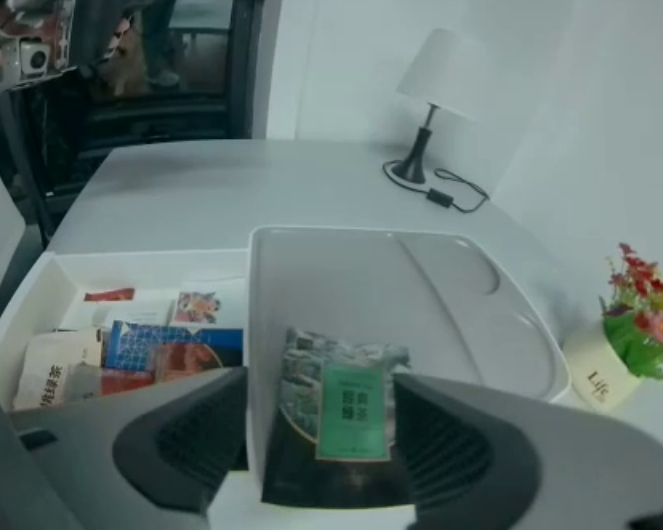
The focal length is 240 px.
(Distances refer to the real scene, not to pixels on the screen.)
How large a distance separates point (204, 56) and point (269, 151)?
110.5 centimetres

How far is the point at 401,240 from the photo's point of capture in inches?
9.28

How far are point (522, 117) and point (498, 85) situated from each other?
0.430 ft

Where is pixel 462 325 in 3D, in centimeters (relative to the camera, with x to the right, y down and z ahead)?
(10.0, 4.7, 17.0)

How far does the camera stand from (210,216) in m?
0.332

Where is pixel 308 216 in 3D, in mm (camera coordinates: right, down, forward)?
(-37, -78, 381)

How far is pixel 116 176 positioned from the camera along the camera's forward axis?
35.9 centimetres

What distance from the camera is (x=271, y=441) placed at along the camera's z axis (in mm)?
97

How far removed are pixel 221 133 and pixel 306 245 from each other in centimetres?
127.5

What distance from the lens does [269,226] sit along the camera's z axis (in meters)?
0.212

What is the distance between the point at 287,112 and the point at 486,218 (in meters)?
0.613

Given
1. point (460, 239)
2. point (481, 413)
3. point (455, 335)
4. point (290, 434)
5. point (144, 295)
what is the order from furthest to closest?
point (460, 239) > point (144, 295) > point (455, 335) > point (290, 434) > point (481, 413)

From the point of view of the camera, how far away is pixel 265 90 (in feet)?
1.985

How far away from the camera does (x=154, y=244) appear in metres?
0.271

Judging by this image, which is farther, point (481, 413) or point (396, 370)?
point (396, 370)

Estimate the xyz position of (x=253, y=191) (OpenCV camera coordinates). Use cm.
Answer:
(-13.9, -13.2, 40.6)

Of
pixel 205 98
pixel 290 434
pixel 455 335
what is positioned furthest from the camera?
pixel 205 98

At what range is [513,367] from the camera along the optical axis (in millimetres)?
151

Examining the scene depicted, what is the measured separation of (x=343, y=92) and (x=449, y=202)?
46.4cm

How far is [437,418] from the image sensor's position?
0.065 meters

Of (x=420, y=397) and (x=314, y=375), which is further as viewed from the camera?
(x=314, y=375)

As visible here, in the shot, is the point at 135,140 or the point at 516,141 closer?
the point at 516,141

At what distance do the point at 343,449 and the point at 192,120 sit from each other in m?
1.572
